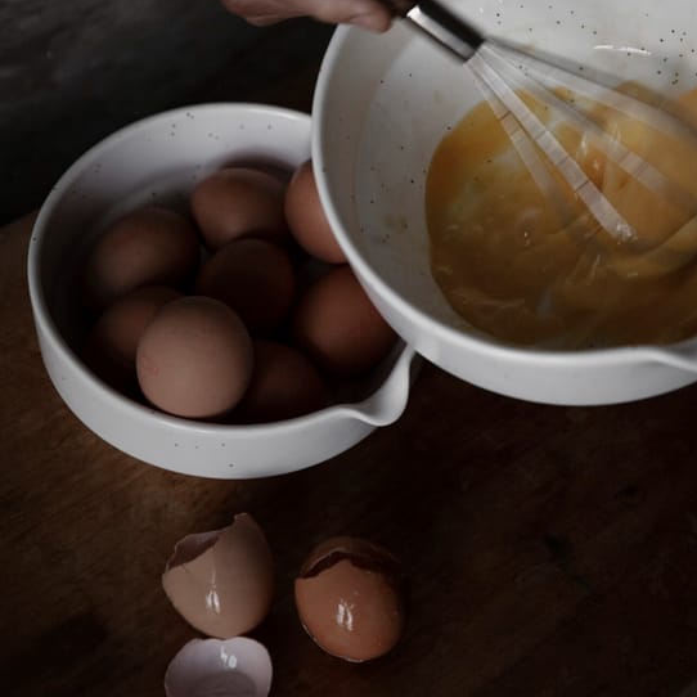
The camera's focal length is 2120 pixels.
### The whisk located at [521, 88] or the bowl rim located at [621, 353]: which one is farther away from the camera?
whisk

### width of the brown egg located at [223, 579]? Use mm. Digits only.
47

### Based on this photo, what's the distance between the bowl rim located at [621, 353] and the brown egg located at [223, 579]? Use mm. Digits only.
179

